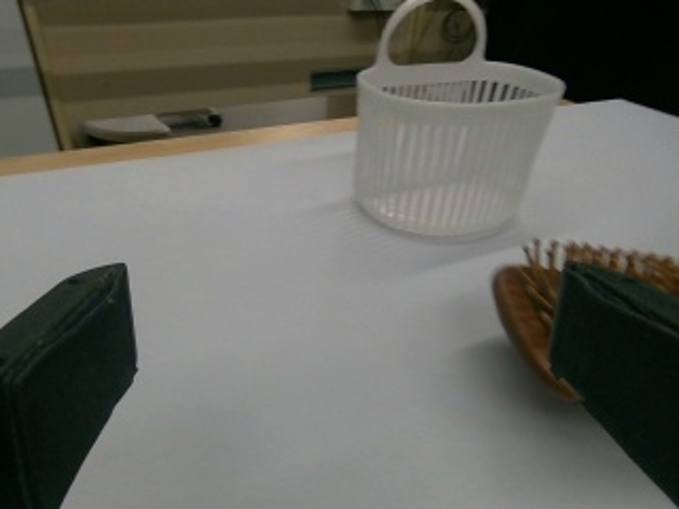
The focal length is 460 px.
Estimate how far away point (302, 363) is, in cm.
22.2
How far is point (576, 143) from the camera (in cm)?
47.5
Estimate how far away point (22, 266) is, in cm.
28.1
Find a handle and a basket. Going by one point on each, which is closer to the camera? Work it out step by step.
Handle: pixel (382, 60), depth ≈ 31.3 cm
Basket: pixel (455, 117), depth ≈ 26.1 cm
Comparison: 26.1 < 31.3
Closer to the camera: basket
